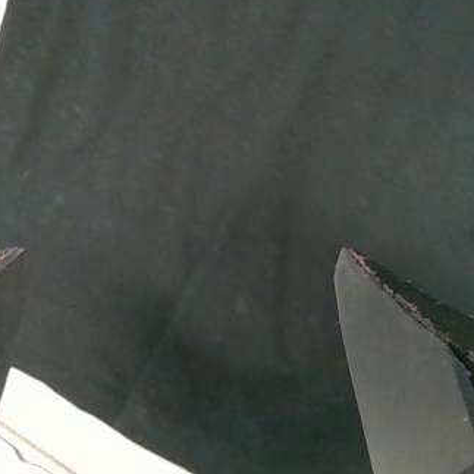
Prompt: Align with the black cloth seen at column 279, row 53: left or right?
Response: right

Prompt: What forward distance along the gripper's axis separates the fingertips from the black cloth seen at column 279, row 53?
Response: roughly 0.091 meters

